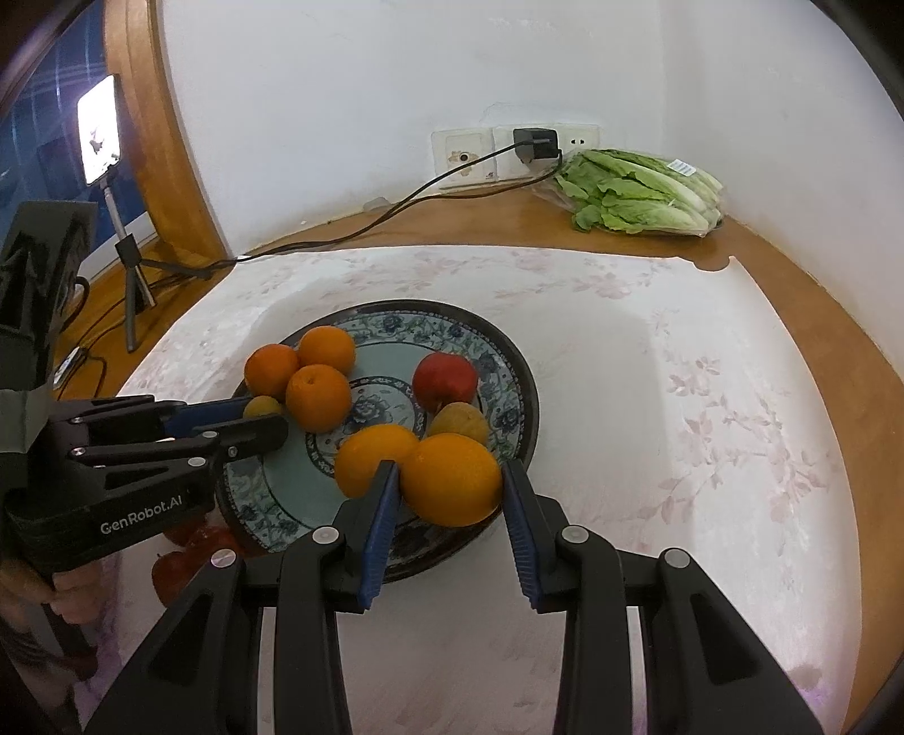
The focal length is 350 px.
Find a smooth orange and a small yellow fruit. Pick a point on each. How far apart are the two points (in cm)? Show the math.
Smooth orange: pixel (318, 394), depth ≈ 15.8 cm
Small yellow fruit: pixel (463, 419), depth ≈ 14.5 cm
Gap across the image ≈ 6.9 cm
Depth gap = 15.8 - 14.5 = 1.3 cm
Straight-line distance = √(gap across the image² + depth gap²) = √(6.9² + 1.3²) = 7.0 cm
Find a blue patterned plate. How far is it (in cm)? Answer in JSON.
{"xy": [277, 496], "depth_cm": 15.1}
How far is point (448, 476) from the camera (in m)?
0.107
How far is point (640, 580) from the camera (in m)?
0.063
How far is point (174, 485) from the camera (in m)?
0.081
